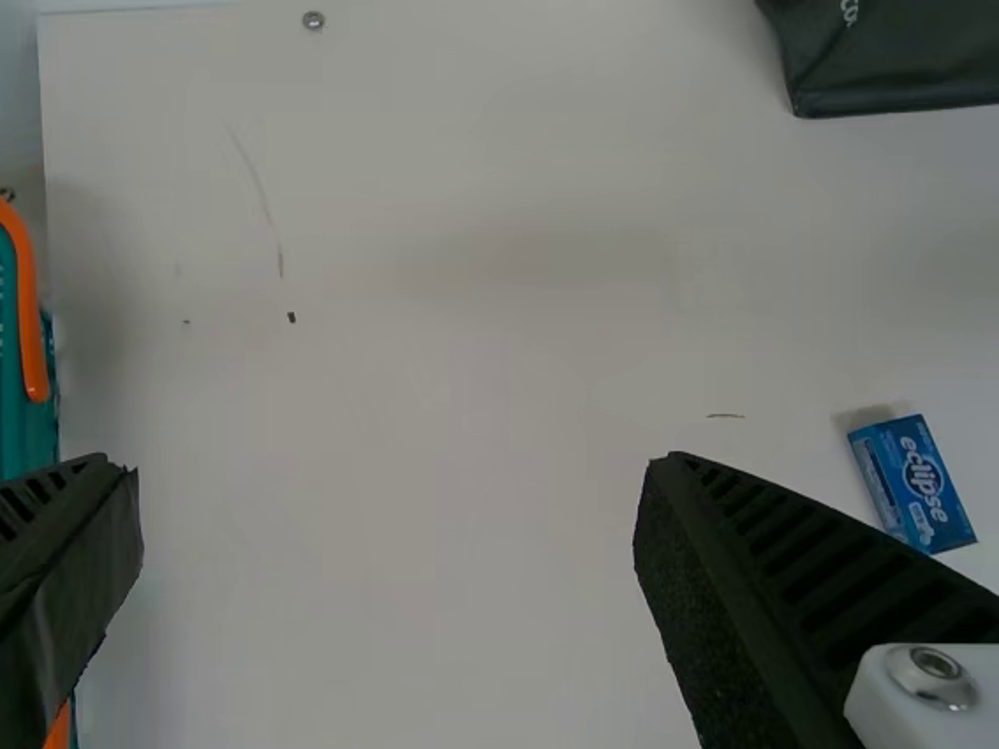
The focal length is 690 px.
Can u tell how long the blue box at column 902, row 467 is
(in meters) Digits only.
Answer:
0.073
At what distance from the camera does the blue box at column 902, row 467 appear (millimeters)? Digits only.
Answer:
378
